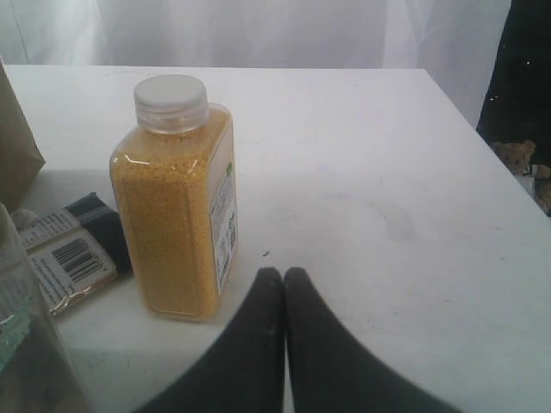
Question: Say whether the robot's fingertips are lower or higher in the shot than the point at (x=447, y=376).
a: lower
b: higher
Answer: b

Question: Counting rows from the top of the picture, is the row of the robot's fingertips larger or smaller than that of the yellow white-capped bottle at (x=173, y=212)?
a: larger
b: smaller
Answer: a

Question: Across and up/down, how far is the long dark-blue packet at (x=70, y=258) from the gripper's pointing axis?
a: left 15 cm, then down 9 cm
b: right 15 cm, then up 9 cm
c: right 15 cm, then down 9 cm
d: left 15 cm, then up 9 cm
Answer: a

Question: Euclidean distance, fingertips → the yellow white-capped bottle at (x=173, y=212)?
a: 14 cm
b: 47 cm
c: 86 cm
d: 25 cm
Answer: a

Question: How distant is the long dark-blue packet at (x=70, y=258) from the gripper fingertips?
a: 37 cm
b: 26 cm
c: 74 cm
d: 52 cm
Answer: b

